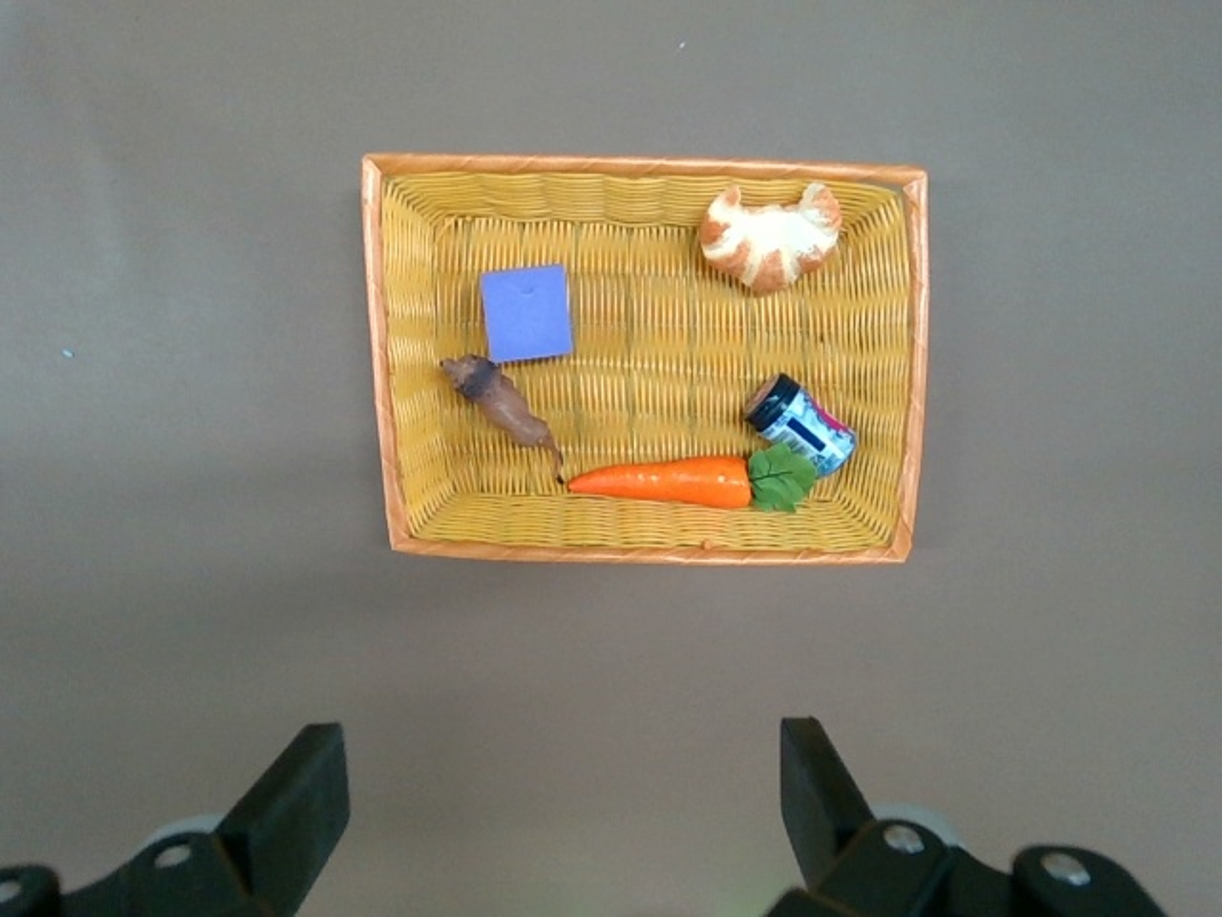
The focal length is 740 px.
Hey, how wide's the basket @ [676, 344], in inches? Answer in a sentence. The span of the basket @ [676, 344] from edge to edge is 15.5 in.
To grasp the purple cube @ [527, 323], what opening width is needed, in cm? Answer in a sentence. The real-world width of the purple cube @ [527, 323] is close to 5.8 cm.
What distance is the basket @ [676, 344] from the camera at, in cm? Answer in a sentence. The estimated depth of the basket @ [676, 344] from the camera is 58.6 cm.
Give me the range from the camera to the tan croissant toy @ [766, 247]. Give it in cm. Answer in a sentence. The tan croissant toy @ [766, 247] is at a depth of 52.0 cm.
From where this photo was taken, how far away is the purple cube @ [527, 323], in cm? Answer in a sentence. Looking through the camera, the purple cube @ [527, 323] is about 52.3 cm away.
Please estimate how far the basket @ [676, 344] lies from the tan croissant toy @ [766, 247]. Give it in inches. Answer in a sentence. The vector from the basket @ [676, 344] to the tan croissant toy @ [766, 247] has a length of 4.2 in.
